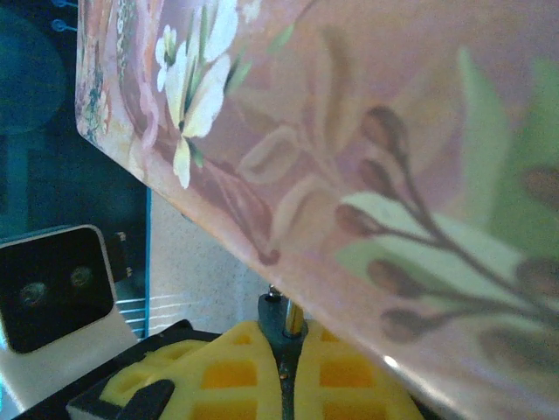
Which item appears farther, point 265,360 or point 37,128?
point 37,128

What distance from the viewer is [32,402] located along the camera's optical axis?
130 millimetres

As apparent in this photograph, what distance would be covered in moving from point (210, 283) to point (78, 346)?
0.17 metres

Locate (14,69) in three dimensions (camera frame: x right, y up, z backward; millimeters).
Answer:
(-400, 216, -508)

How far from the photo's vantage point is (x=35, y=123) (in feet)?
1.72

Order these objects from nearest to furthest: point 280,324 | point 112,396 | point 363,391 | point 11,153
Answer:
point 363,391 → point 280,324 → point 112,396 → point 11,153

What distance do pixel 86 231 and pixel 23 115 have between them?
0.51 m

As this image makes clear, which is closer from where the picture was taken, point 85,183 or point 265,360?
point 265,360

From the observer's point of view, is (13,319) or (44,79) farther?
(44,79)

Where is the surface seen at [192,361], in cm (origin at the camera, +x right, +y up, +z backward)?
(-1.8, -3.1, -7.1)

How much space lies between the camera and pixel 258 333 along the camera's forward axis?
8.4 cm

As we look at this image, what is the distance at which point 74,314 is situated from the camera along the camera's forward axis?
0.464 feet

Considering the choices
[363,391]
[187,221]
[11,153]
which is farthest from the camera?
[11,153]

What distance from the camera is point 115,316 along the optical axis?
15.6cm

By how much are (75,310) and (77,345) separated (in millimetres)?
14

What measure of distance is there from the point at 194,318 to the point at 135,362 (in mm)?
231

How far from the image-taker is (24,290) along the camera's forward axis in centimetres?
12.8

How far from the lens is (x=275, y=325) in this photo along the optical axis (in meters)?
0.08

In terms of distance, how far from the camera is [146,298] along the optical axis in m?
0.61

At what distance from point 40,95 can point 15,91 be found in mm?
31

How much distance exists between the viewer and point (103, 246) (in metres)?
0.15

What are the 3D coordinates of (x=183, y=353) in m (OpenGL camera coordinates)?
(-0.037, -0.054, -0.131)

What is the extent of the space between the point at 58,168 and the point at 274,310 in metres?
0.59
